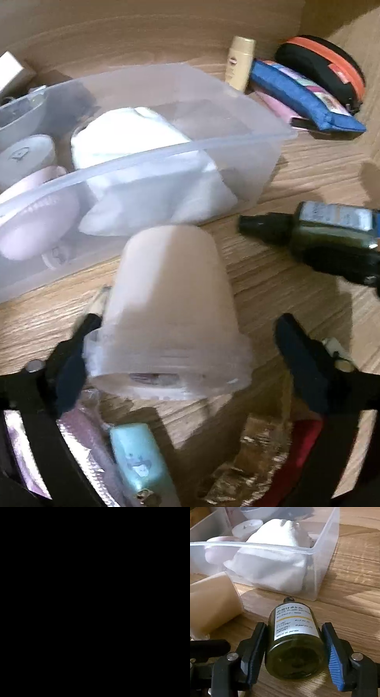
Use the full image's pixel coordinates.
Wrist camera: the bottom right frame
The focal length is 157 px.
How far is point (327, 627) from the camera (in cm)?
10.2
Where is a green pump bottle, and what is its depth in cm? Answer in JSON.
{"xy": [294, 638], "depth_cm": 8.8}
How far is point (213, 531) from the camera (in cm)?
28.4
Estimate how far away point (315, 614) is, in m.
0.167
